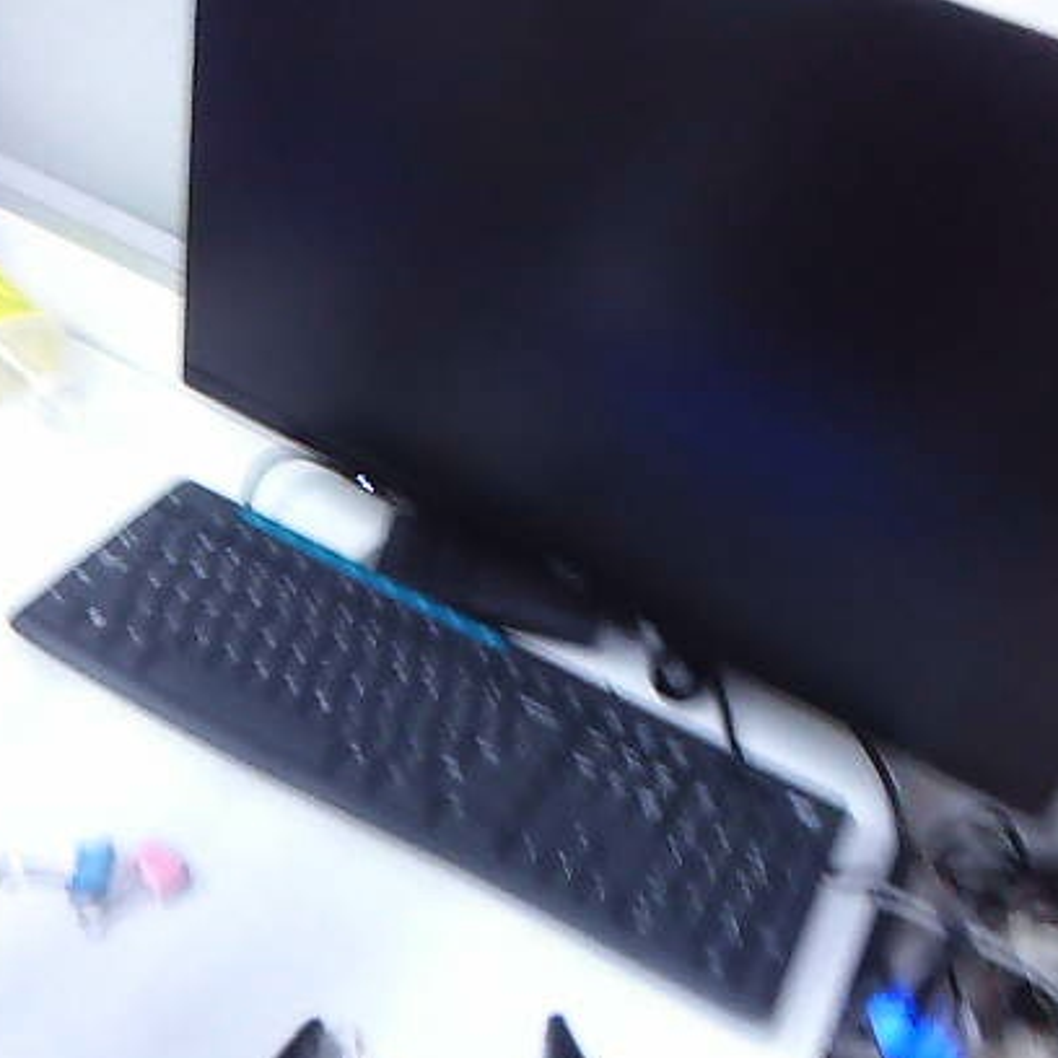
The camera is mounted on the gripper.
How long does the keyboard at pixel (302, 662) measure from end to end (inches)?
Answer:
About 16.9 in.
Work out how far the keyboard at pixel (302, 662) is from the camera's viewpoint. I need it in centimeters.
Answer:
About 63.3 cm.
